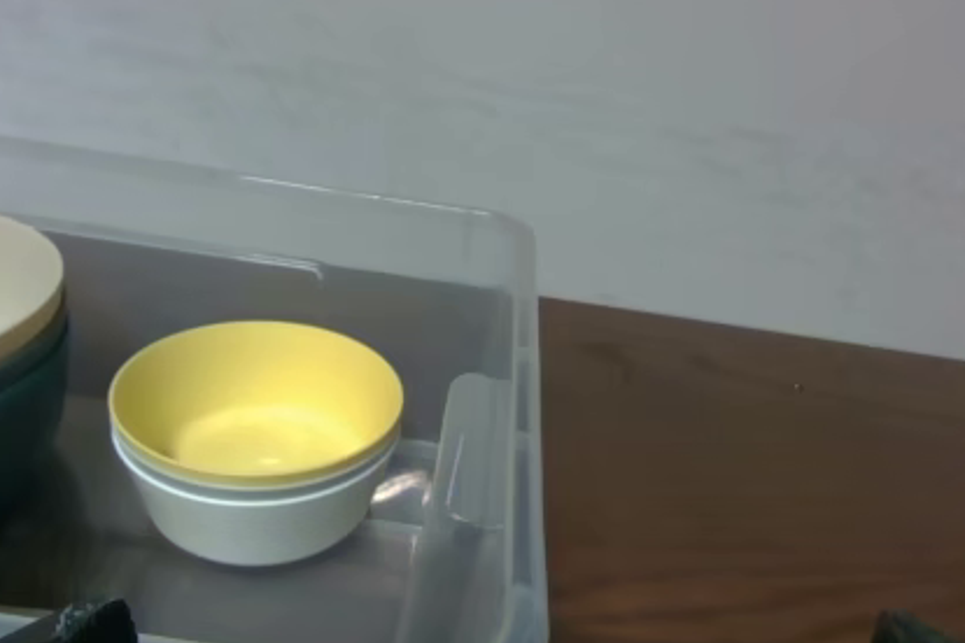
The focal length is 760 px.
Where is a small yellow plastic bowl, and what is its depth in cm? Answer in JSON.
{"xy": [255, 404], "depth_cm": 35.4}
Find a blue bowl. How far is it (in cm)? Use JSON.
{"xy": [12, 420], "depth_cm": 28.5}
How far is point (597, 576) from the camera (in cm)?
34.8
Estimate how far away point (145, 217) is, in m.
0.352
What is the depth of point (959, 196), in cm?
55.1
